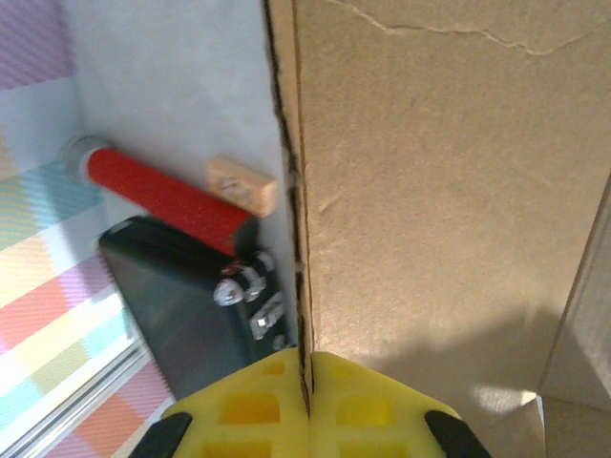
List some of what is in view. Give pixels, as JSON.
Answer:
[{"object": "paper box", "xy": [449, 191]}]

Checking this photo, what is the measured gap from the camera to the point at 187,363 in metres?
0.42

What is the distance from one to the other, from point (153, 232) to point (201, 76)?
0.18 meters

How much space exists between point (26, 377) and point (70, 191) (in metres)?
0.33

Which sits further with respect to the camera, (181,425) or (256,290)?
(256,290)

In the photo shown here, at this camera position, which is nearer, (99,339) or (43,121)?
(43,121)

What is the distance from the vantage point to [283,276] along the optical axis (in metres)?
0.35

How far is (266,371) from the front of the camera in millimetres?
79

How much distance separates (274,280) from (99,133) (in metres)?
0.25

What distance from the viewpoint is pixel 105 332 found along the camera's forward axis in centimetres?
67.6

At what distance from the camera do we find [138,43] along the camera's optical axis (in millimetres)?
295

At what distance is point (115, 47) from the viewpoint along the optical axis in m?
0.31

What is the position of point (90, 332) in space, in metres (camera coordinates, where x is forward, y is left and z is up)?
(0.636, 0.361, -0.175)

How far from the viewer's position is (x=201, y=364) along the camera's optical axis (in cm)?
39.8

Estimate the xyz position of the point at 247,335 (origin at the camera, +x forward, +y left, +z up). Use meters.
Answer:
(0.323, 0.046, -0.091)

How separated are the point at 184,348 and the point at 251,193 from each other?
0.685ft

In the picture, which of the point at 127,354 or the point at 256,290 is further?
the point at 127,354

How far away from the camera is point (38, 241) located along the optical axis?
44.6 cm
